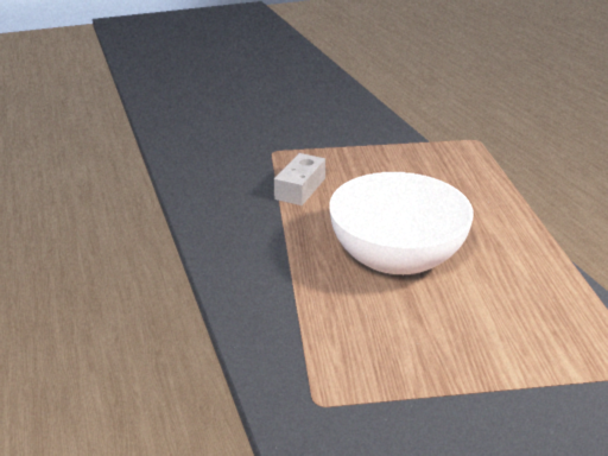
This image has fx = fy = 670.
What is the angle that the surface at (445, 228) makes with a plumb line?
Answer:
39 degrees.
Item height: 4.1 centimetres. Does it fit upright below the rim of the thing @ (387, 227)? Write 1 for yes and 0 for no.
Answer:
1
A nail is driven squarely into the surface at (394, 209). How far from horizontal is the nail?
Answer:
39 degrees.
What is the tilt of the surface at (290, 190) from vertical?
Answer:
0 degrees.
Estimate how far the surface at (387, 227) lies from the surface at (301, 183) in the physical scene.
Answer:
16.0 centimetres.
